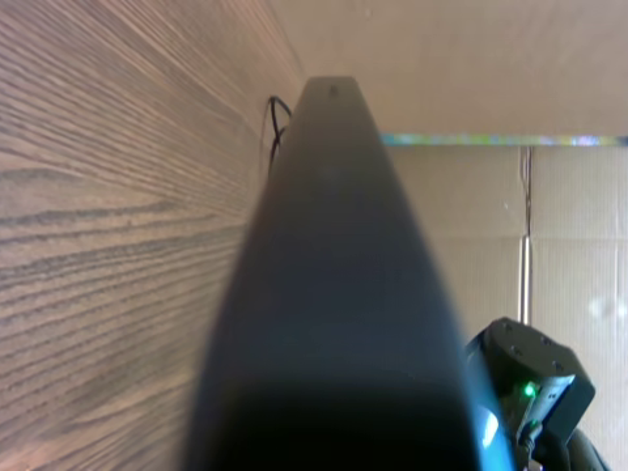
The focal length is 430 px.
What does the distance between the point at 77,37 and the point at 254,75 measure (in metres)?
0.252

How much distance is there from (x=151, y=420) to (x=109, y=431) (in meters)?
0.041

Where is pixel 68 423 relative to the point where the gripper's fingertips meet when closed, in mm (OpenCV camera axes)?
(-122, 57, 114)

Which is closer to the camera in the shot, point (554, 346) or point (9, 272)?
point (9, 272)

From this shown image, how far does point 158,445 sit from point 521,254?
92.0 cm

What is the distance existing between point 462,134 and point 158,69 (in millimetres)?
806

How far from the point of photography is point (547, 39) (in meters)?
0.547

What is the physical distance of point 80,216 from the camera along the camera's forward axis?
21.4cm

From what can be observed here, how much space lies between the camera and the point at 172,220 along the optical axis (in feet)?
0.976

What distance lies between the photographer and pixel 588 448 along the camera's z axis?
289mm

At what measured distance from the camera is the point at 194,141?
324 millimetres

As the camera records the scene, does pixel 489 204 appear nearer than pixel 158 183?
No

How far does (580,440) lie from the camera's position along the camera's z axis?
0.291 metres

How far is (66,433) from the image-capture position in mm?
207

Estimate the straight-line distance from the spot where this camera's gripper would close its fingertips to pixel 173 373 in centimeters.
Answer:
23.9

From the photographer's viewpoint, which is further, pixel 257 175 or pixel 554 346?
pixel 257 175

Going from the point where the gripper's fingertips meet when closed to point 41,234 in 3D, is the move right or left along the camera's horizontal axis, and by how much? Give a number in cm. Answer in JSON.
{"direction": "left", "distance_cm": 12.3}

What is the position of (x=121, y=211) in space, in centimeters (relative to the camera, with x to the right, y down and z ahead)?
(-10.9, -1.4, 24.4)

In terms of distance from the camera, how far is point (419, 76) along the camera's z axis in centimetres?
67.0

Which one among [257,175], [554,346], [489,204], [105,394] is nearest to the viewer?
[105,394]

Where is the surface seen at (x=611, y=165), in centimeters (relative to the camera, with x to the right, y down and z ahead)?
(68.2, -16.0, 93.7)

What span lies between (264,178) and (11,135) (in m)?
0.316

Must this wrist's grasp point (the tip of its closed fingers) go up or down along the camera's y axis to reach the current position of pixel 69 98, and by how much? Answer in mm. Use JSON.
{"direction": "up", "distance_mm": 99}

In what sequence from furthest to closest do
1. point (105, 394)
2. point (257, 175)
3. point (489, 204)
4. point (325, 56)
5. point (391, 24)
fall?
point (489, 204)
point (325, 56)
point (391, 24)
point (257, 175)
point (105, 394)

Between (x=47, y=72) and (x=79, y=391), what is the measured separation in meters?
0.152

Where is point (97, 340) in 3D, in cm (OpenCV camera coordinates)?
(-11.4, 5.6, 22.8)

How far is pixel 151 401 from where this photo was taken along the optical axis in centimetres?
27.6
